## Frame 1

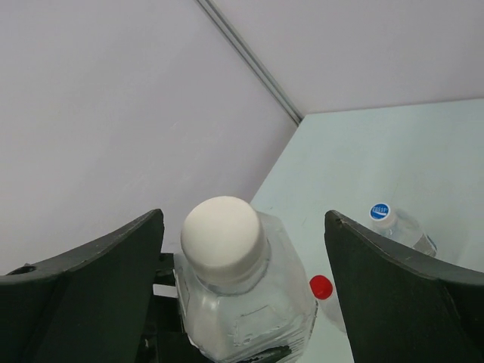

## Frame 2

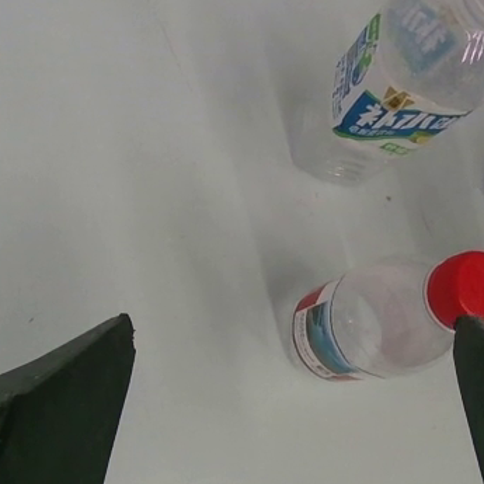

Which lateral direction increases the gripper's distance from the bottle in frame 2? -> Left.
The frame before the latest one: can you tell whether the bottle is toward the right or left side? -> Right.
